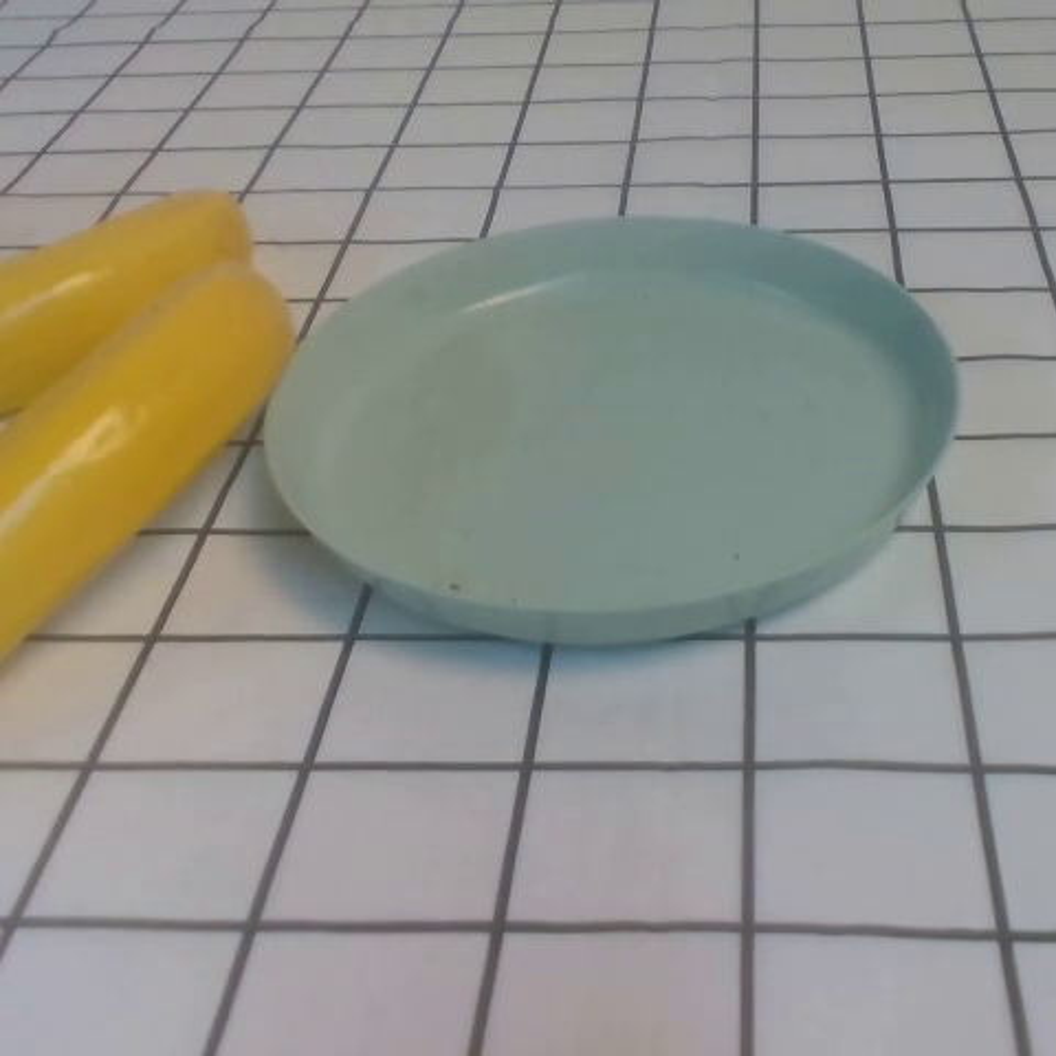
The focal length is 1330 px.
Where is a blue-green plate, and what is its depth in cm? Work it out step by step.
Position in the image: (619, 419)
Edges: (268, 470), (957, 393)
Size in the image = √((957 - 268)² + (470 - 393)²) = 693 px
Actual size ≈ 19.0 cm
Depth = focal length · actual size / size in the image = 1330 · 19.0 / 693 = 36.5 cm
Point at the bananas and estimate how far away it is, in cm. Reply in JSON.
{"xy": [133, 419], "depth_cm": 33.5}
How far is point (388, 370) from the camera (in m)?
0.414
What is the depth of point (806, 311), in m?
0.431
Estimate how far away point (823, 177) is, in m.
0.520
